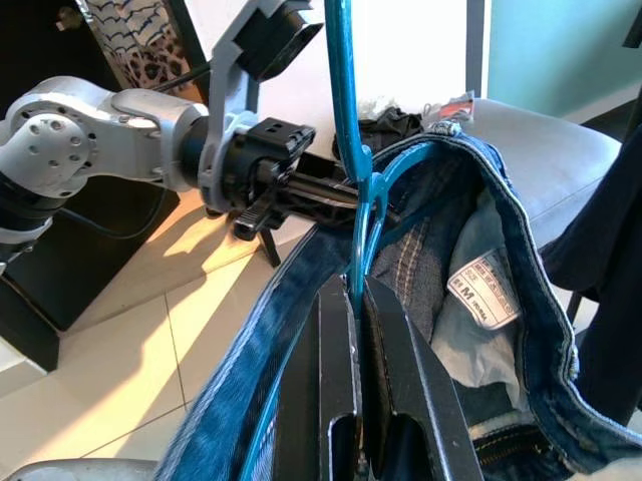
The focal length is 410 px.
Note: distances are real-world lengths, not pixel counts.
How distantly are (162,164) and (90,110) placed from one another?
1.90 inches

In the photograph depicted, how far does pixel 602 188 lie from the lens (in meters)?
0.422

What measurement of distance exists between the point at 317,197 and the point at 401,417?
151 millimetres

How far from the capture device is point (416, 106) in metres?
1.090

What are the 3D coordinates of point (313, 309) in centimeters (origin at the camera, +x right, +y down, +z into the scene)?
(-0.1, 1.5, 8.5)

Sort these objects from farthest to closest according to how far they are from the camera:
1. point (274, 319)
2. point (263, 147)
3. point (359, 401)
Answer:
point (263, 147) > point (274, 319) > point (359, 401)

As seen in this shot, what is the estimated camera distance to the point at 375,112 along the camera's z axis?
1.050m

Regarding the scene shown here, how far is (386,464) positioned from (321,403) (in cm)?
1.6

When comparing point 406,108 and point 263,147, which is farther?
point 406,108

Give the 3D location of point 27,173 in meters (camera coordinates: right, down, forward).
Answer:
(-0.171, -0.036, 0.237)

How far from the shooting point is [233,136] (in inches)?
9.03

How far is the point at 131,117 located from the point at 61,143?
4.2 cm

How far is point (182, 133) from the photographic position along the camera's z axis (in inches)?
9.38

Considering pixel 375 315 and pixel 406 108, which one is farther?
pixel 406 108

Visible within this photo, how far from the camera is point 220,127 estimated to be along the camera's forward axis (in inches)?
8.72

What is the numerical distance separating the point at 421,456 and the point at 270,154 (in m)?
0.182

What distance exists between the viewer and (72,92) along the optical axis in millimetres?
234

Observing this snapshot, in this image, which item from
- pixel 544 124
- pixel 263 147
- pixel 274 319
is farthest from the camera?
pixel 544 124

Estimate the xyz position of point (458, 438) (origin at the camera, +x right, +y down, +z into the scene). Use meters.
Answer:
(0.021, 0.031, 0.062)

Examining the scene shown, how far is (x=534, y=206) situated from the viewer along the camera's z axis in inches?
32.17

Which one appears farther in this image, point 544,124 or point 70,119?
point 544,124

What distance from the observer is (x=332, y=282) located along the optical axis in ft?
0.307
